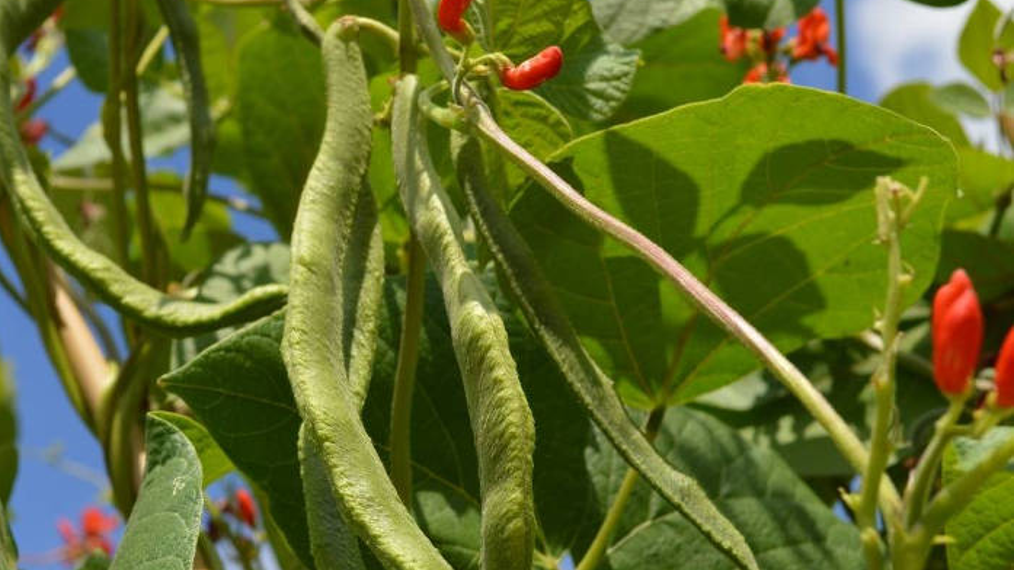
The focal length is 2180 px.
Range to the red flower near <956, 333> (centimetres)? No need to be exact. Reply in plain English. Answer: 50 cm.
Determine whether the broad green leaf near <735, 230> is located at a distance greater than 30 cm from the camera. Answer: Yes.
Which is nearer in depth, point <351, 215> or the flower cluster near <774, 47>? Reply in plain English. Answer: Point <351, 215> is nearer.
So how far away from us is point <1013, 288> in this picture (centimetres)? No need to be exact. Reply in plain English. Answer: The depth is 95 cm.
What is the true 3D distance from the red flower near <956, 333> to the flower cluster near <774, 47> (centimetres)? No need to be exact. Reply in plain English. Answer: Around 54 cm.
